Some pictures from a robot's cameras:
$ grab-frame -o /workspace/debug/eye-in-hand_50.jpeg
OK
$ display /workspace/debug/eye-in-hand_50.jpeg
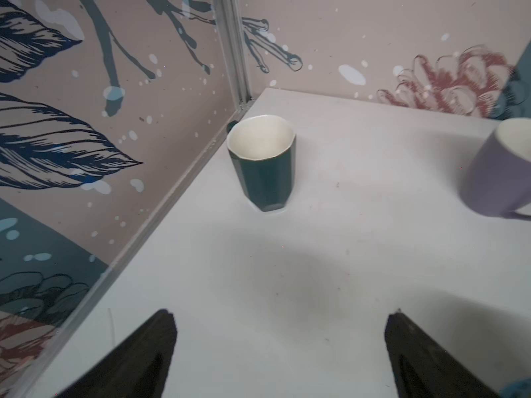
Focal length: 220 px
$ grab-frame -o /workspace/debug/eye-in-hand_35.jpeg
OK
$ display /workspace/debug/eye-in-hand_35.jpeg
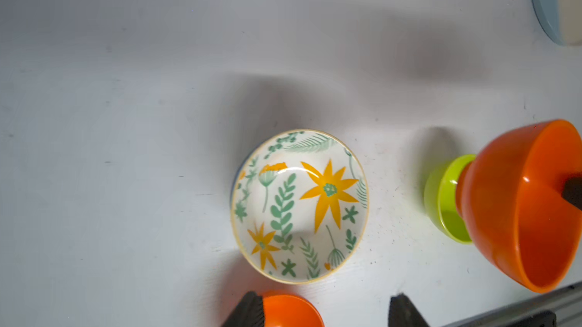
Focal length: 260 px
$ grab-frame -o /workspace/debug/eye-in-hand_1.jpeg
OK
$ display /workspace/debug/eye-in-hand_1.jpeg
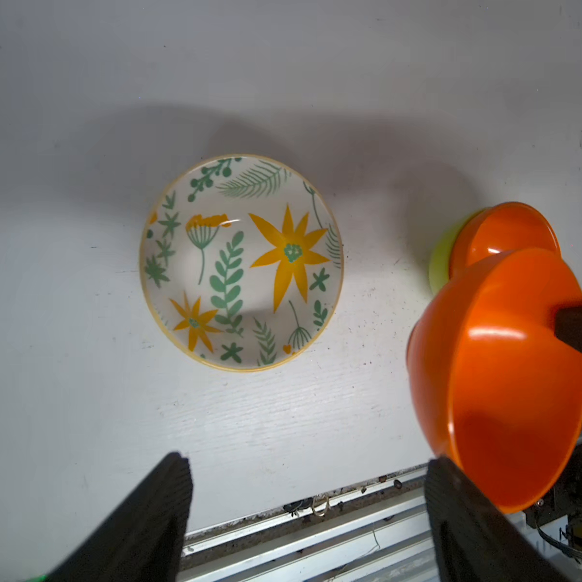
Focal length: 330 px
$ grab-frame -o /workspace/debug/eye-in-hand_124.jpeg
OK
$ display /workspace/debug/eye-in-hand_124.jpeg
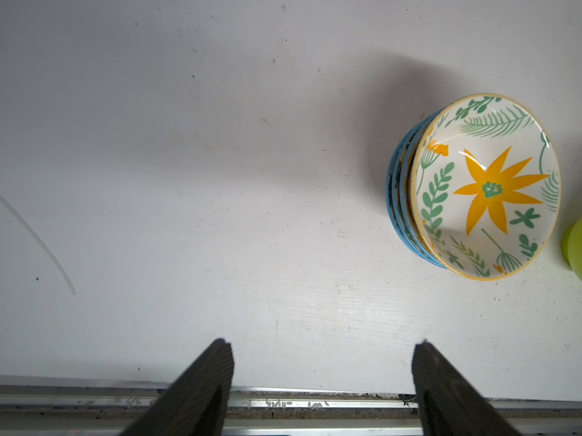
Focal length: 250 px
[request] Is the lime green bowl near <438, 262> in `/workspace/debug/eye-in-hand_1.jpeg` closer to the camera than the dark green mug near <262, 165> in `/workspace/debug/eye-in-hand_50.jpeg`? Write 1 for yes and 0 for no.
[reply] 0
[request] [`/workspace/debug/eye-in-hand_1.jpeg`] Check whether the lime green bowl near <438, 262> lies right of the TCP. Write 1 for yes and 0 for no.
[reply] 1
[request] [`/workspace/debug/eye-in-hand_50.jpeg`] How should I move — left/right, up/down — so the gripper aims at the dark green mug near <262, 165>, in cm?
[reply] 2.3 centimetres left, 0.2 centimetres up
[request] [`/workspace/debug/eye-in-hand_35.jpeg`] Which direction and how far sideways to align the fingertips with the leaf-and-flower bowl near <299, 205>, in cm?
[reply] 3.0 centimetres left
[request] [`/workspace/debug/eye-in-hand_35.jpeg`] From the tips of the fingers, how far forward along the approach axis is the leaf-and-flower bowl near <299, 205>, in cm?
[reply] 15.3 centimetres
